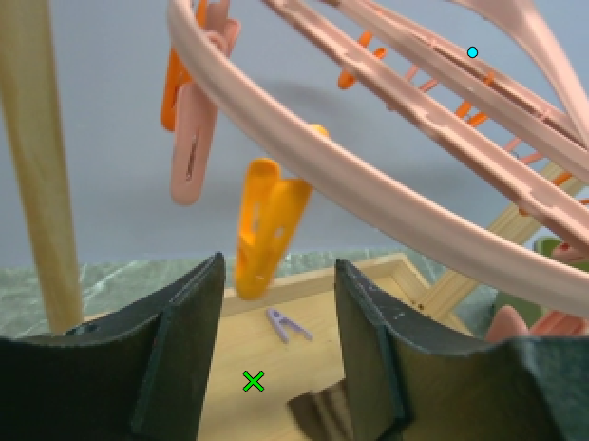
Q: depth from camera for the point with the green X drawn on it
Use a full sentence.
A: The camera sees the point with the green X drawn on it at a depth of 464 mm.
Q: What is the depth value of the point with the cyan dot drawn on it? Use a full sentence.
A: The distance between the lens and the point with the cyan dot drawn on it is 516 mm.
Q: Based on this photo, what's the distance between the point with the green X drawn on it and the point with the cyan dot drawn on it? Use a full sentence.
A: The Euclidean distance from the point with the green X drawn on it to the point with the cyan dot drawn on it measures 550 mm.
